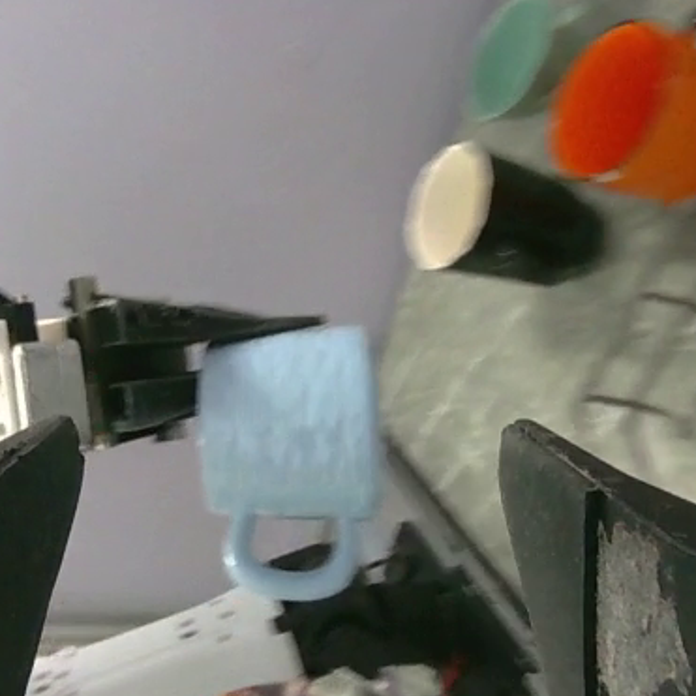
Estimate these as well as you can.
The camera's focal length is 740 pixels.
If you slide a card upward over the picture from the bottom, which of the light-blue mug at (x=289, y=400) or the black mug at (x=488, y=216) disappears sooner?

the light-blue mug

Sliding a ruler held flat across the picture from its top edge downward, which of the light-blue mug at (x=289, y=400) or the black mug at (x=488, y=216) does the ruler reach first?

the black mug

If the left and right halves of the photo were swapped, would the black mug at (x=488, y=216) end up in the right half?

no

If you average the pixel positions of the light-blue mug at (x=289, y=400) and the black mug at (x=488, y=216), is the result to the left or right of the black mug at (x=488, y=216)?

left

